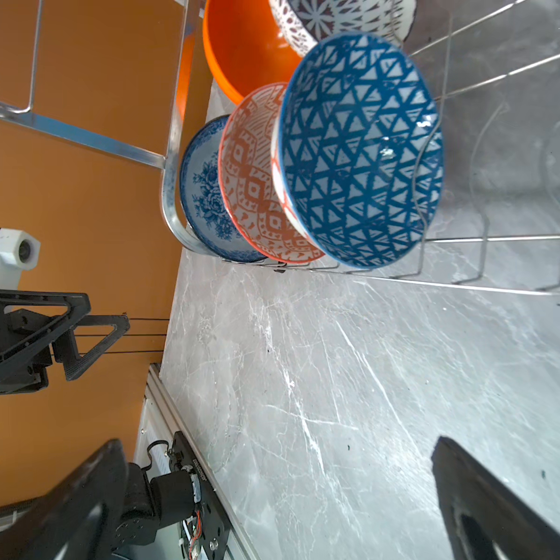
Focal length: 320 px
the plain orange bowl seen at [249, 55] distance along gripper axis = 29.3 cm
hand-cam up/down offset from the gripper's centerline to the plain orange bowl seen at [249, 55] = 12.5 cm up
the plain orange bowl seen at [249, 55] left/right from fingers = 2.3 cm to the left
